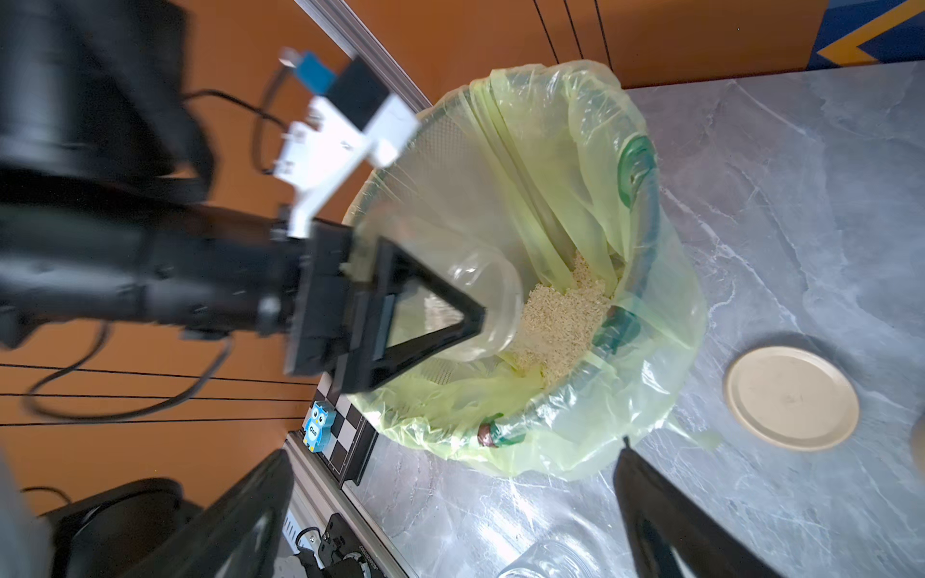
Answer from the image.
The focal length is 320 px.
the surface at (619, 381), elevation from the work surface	25.5 cm.
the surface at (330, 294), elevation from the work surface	34.4 cm.
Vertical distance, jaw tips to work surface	33.7 cm.
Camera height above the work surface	42.5 cm.
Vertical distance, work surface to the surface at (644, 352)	25.4 cm.
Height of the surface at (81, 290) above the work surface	41.0 cm.
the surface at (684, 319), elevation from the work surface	24.4 cm.
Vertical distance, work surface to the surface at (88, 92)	42.9 cm.
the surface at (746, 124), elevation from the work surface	0.0 cm.
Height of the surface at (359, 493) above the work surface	0.0 cm.
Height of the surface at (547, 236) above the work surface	12.4 cm.
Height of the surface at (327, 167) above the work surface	34.9 cm.
